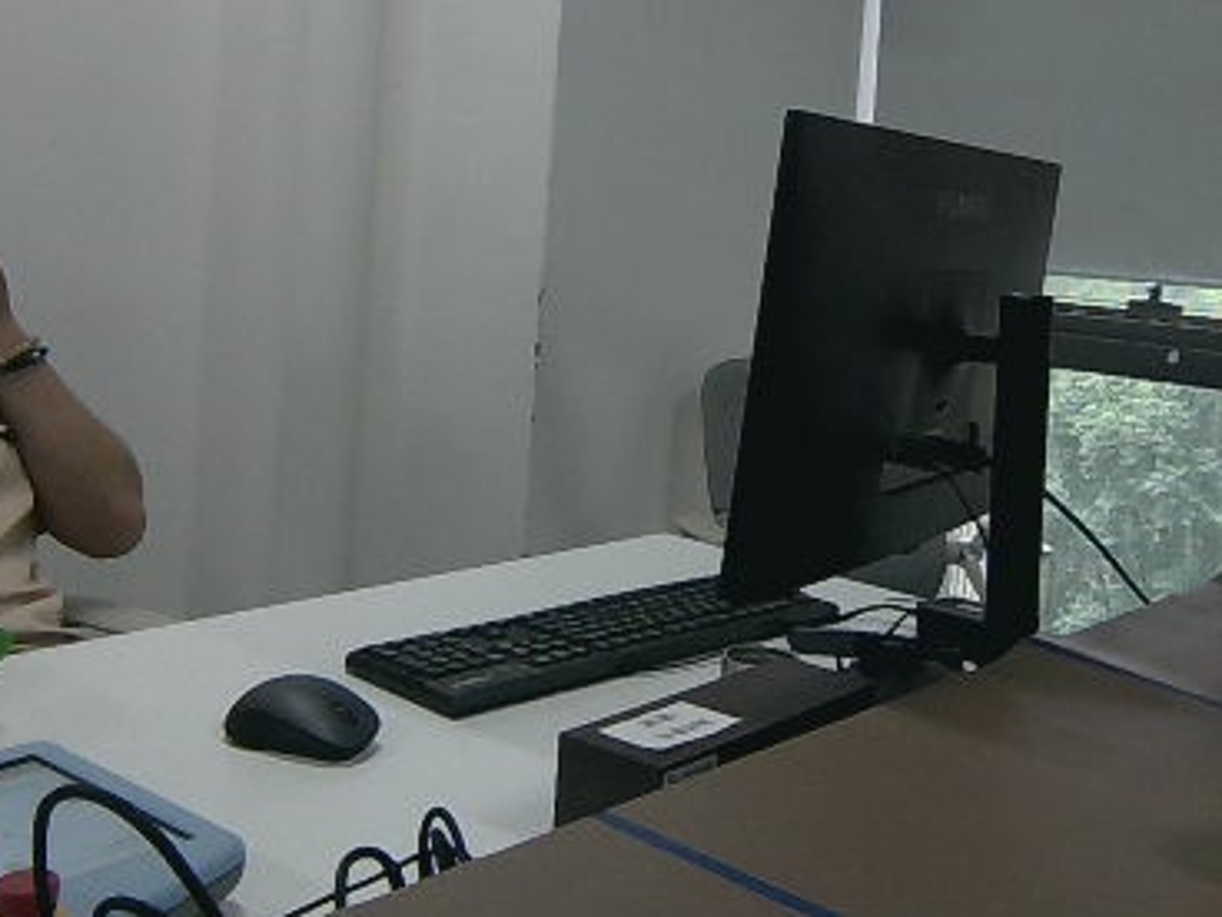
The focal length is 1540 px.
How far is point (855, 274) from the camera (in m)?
1.041
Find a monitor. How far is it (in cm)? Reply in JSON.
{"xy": [884, 370], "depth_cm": 110.4}
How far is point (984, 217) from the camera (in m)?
1.240
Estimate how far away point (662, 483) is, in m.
2.603
